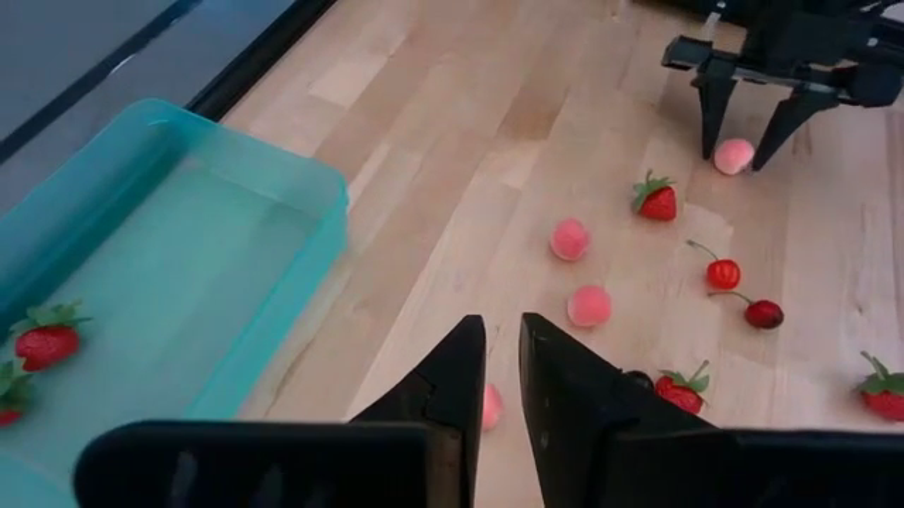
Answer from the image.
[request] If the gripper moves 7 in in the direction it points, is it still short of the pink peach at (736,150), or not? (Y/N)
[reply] Y
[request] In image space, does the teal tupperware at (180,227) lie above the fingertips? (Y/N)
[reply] Y
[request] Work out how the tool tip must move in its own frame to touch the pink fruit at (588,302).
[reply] 8.8 cm right, 9.2 cm down and 21.6 cm forward
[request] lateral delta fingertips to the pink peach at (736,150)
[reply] 25.0 cm right
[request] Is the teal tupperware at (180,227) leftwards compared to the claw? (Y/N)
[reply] Y
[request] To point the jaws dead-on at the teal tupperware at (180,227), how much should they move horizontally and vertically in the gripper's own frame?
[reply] 23.5 cm left and 4.6 cm down
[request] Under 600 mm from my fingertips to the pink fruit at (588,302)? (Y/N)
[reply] Y
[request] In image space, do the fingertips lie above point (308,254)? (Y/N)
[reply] N
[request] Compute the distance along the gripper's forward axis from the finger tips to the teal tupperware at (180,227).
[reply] 25.8 cm
